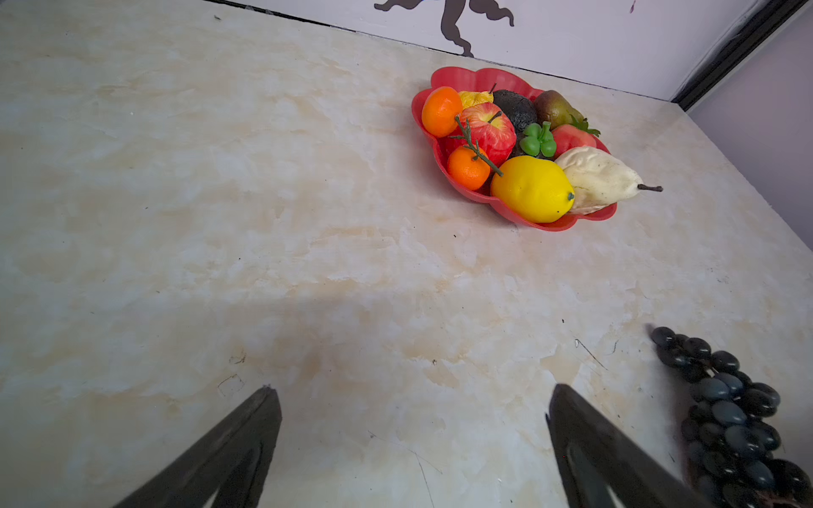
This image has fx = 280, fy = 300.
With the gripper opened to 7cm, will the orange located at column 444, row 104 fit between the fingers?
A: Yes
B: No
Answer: A
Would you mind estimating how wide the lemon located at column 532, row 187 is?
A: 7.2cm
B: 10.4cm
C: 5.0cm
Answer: A
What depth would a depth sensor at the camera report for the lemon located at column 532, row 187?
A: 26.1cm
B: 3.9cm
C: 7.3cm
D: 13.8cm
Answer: A
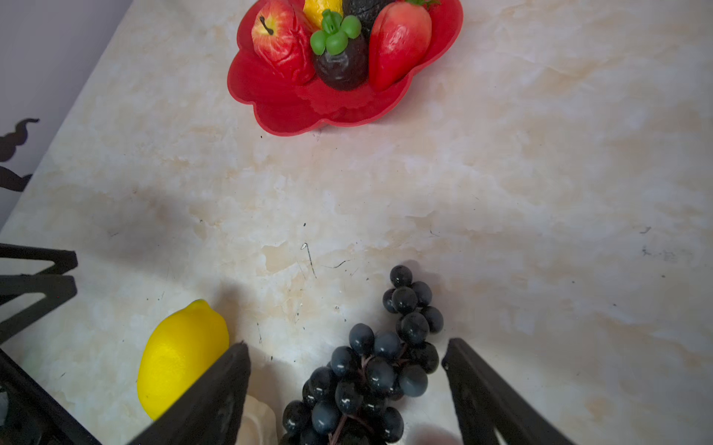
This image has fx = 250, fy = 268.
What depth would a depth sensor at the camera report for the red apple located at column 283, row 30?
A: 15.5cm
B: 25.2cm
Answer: B
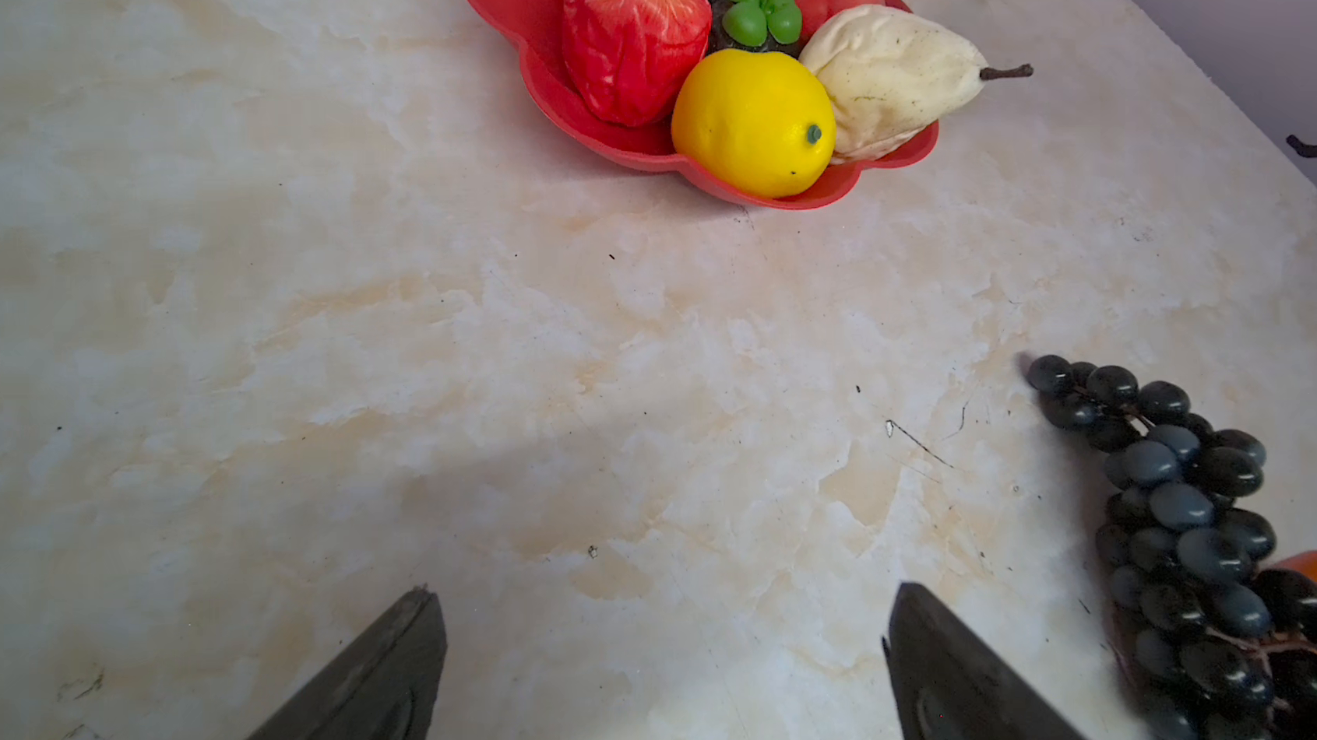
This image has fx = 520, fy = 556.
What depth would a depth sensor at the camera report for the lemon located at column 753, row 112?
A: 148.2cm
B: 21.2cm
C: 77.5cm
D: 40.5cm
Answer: B
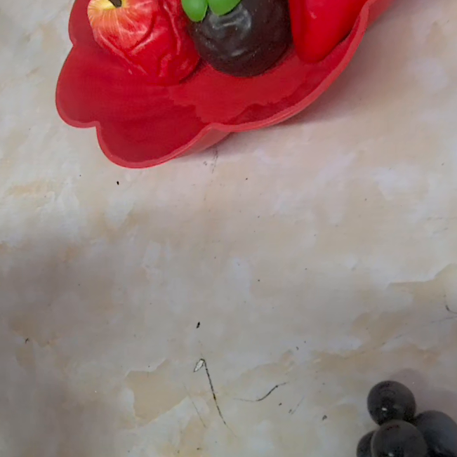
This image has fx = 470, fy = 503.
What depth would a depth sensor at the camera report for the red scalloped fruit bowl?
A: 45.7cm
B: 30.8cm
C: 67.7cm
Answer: B
